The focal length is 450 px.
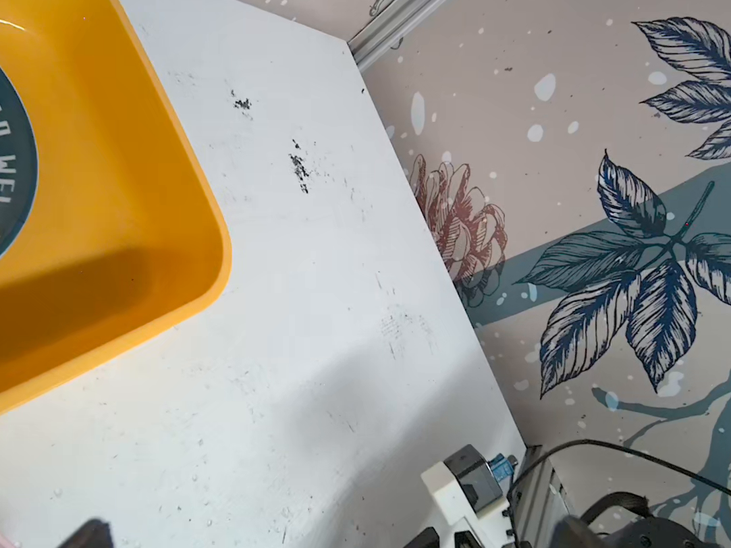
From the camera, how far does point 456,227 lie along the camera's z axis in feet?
2.664

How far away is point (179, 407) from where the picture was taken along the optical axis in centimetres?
30.4

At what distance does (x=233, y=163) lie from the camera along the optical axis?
1.441 feet

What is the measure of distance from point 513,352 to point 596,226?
0.235 metres

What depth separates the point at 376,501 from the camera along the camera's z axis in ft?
1.417

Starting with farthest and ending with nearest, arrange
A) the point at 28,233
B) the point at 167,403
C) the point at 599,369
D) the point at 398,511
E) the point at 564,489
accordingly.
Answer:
the point at 564,489 > the point at 599,369 > the point at 398,511 > the point at 167,403 > the point at 28,233

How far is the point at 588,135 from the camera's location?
26.97 inches

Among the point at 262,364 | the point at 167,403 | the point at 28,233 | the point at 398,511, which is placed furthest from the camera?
the point at 398,511

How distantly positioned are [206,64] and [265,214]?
6.32 inches

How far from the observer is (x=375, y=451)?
0.458 metres

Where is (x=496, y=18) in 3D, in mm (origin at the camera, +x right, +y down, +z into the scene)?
(196, -365, 718)

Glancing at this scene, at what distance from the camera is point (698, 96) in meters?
0.617

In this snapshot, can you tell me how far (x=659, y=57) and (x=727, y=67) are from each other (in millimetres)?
74

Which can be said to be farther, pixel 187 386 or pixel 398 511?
pixel 398 511

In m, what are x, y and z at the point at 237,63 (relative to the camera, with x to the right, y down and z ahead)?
(-0.145, -0.220, 0.503)

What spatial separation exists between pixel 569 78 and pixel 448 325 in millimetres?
375

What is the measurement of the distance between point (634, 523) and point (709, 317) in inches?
18.61

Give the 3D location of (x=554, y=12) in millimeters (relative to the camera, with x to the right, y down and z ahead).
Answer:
(266, -349, 679)

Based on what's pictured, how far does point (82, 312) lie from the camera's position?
27.2 cm

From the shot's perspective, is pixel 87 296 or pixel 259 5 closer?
pixel 87 296

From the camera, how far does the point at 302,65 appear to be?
0.624m

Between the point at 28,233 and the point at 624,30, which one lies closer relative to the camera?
the point at 28,233

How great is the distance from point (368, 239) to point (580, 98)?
0.367 metres
